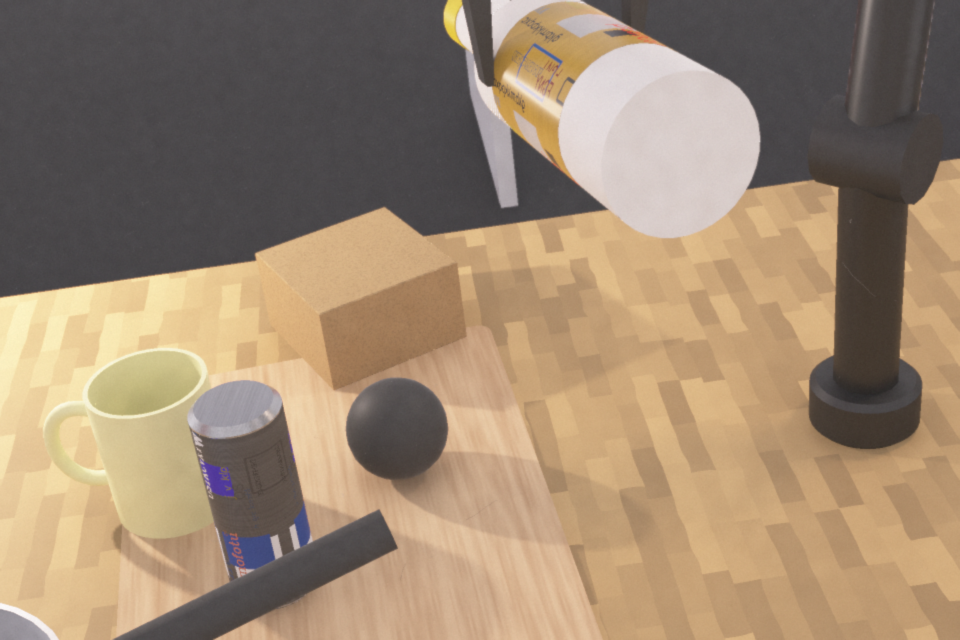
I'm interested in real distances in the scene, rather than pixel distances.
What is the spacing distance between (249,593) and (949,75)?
308.1 cm

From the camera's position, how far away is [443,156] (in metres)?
3.345

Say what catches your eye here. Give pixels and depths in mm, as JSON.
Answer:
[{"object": "box", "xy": [362, 296], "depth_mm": 1020}, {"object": "mug", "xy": [142, 443], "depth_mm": 877}]

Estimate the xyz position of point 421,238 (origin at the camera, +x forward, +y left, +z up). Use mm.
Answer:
(1085, 44, 62)

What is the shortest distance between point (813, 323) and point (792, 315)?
0.061ft

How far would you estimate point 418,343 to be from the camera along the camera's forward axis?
1.061 metres

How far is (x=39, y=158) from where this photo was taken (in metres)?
3.585

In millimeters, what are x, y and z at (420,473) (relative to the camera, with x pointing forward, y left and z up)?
(927, 38, -99)

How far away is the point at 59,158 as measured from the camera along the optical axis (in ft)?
11.720

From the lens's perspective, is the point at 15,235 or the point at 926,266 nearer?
the point at 926,266

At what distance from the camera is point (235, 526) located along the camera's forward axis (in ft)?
2.667

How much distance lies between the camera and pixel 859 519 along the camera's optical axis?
2.842 ft

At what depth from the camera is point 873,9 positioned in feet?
2.628

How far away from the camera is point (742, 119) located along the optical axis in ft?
1.628

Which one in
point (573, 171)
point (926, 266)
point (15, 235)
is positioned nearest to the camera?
point (573, 171)

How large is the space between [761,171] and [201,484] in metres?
2.376

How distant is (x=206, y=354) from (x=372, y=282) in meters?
0.160

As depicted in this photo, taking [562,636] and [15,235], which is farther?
[15,235]
